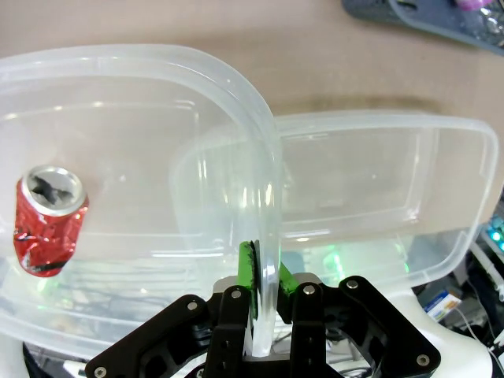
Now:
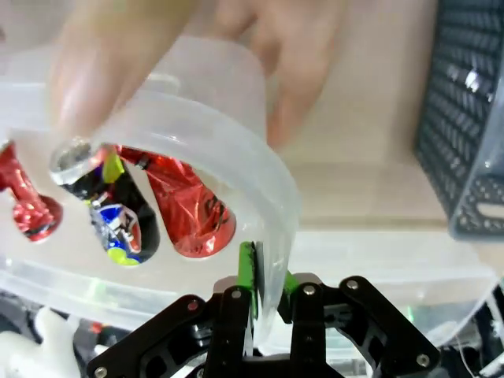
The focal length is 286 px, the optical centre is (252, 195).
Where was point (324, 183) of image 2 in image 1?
[248, 56]
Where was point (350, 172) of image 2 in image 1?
[276, 37]
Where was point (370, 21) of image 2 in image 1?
out of view
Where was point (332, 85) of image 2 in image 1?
out of view
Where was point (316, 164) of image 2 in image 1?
[234, 33]
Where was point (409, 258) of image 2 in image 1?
[382, 156]
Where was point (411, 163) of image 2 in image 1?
[345, 21]
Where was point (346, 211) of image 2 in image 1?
[284, 90]
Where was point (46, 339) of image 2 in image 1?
out of view
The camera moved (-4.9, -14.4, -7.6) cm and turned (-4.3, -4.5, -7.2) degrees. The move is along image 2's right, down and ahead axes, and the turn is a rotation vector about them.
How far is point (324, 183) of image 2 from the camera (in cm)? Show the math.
Match in image 1: (248, 56)
Lens distortion: too large to triangulate
Estimated depth ~ 32.8 cm
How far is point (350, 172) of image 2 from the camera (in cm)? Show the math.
Match in image 1: (276, 37)
Lens distortion: too large to triangulate
Estimated depth ~ 31.6 cm
